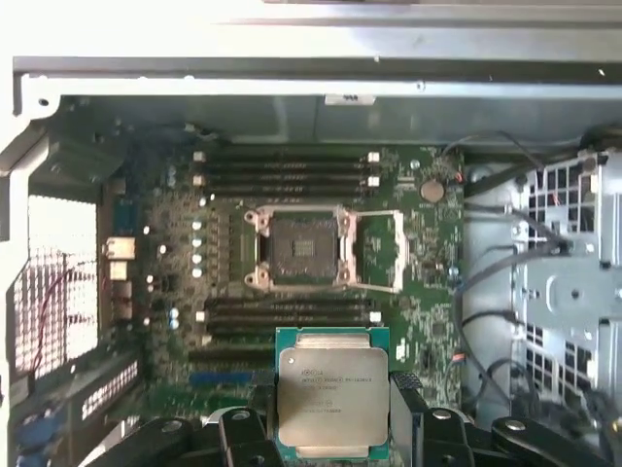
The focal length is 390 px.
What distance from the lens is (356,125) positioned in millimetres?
290

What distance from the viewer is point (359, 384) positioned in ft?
0.477

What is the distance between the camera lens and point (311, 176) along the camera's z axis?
0.341m

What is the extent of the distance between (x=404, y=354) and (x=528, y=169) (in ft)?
0.662

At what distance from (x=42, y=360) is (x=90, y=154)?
0.440 feet

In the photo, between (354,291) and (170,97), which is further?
(354,291)

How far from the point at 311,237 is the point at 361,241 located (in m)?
0.045

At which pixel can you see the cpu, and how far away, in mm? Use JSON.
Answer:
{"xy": [332, 394], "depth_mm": 145}

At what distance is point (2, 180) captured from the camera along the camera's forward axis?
20.4cm

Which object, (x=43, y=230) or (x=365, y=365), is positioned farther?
(x=43, y=230)

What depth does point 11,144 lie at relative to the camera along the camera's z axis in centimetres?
19.3

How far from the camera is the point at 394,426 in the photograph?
0.138 metres

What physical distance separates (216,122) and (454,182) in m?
0.211

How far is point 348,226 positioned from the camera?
33.7cm

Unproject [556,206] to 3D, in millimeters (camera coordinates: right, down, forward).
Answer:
(202, -26, 313)

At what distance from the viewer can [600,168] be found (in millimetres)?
267

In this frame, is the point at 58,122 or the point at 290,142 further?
the point at 290,142

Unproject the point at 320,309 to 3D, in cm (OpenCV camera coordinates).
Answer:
(0.8, 6.3, 34.2)
